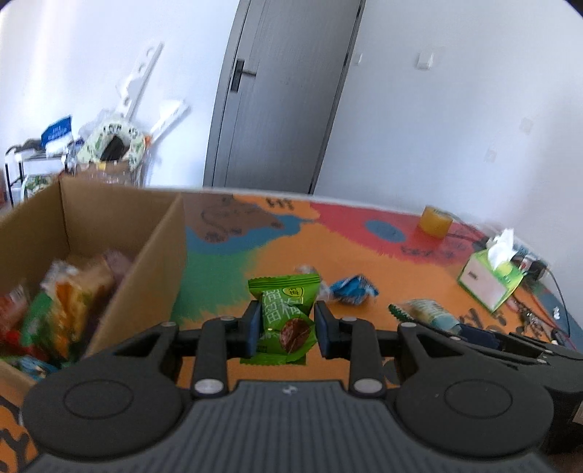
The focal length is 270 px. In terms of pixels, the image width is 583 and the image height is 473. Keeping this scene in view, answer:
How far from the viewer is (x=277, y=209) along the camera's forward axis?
1.662 feet

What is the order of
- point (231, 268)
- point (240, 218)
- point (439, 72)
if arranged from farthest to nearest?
1. point (439, 72)
2. point (240, 218)
3. point (231, 268)

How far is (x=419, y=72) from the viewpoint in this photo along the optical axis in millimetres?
1057

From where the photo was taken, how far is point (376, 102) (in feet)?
4.674

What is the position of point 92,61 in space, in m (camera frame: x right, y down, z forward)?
(-1.323, -1.219, 1.138)

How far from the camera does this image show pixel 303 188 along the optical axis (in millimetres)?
2215

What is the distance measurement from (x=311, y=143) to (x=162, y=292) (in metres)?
2.004

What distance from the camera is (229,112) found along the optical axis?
1.698 metres

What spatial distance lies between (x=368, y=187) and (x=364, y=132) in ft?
1.208

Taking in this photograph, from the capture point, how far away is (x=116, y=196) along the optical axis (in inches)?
8.90

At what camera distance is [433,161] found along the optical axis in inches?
41.56

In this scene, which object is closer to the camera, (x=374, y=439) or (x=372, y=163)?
(x=374, y=439)

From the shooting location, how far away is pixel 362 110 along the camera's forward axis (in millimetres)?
1567

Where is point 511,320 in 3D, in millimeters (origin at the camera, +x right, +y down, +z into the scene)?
(407, 142, 355)

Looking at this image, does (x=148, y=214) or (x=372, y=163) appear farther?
(x=372, y=163)

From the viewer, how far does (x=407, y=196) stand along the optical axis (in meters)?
1.224

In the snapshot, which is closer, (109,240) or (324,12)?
(109,240)

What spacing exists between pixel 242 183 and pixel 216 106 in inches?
24.66

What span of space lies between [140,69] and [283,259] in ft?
5.807

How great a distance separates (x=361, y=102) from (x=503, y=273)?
1.562 meters

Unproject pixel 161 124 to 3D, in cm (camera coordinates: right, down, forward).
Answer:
(-82.4, -76.3, 149.3)

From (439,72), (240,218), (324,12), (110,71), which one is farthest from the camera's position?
(324,12)

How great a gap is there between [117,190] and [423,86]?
4.524ft
